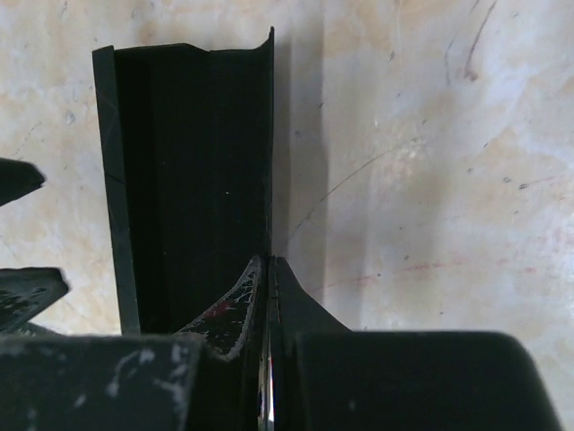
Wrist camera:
which nearer the spot at pixel (94, 113) or the black case near (188, 168) ... The black case near (188, 168)
depth of the spot at pixel (269, 115) ... 17.5cm
deeper of the spot at pixel (266, 178) and the spot at pixel (92, 29) ... The spot at pixel (92, 29)
the spot at pixel (241, 220) distance from viewpoint ... 18.8cm
the black case near (188, 168) to the spot at pixel (241, 220) dist ... 3.8cm
the spot at pixel (269, 115) / the spot at pixel (332, 186) distance ... 4.4cm
